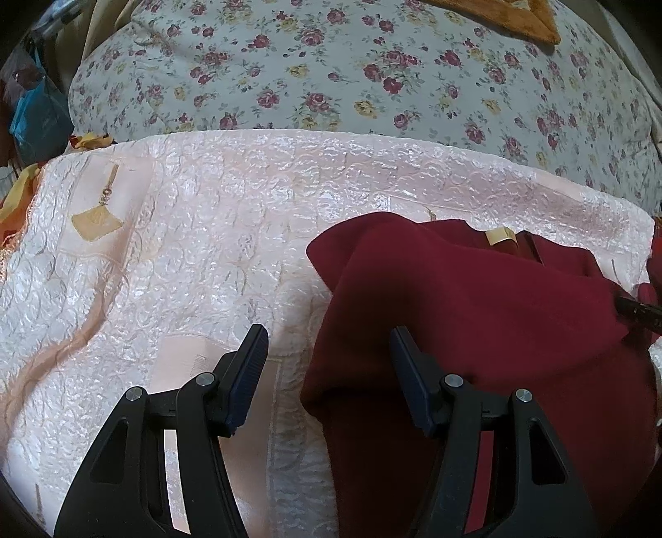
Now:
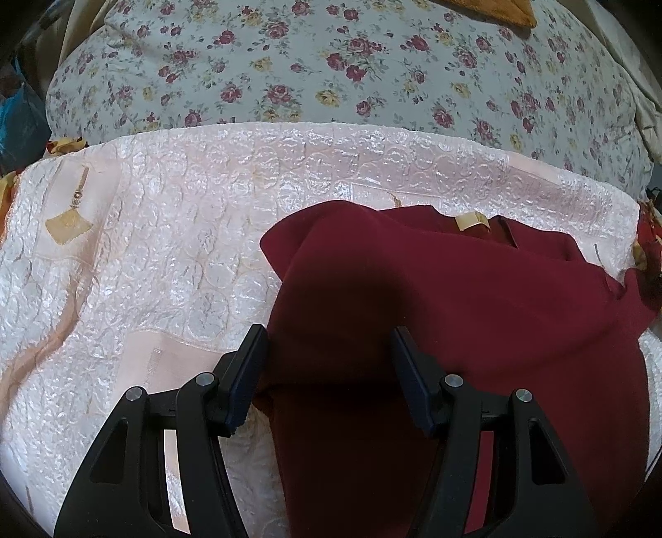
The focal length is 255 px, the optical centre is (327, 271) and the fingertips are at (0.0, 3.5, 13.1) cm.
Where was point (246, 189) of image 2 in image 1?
[286, 196]
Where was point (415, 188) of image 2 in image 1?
[449, 203]
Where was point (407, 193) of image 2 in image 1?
[441, 207]
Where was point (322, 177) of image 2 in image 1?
[361, 188]
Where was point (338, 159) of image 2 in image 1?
[377, 171]
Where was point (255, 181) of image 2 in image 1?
[295, 188]
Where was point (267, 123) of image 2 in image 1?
[307, 131]
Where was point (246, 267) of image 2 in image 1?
[290, 275]
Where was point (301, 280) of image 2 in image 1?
[349, 290]
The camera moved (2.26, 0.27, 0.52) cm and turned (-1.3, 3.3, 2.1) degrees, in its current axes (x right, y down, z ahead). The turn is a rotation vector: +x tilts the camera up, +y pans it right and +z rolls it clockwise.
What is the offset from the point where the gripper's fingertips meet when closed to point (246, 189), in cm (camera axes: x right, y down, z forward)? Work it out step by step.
Match in image 1: (286, 196)
Lens distortion: too large to triangulate
Depth ≈ 24.0 cm
Right of the camera ≈ -8.2 cm
Down from the camera ≈ -8.3 cm
Offset = (right, down, depth) − fingertips = (-8.2, -8.3, 24.0) − (0.0, 3.5, 13.1) = (-8.2, -11.8, 10.9) cm
Between the fingers? no
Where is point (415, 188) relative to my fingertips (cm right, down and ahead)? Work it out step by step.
Match in image 1: (449, 203)
Lens distortion: too large to triangulate
Depth ≈ 25.4 cm
Right of the camera ≈ 9.5 cm
Down from the camera ≈ -8.9 cm
Offset = (right, down, depth) − fingertips = (9.5, -8.9, 25.4) − (0.0, 3.5, 13.1) = (9.5, -12.4, 12.3) cm
Between the fingers? no
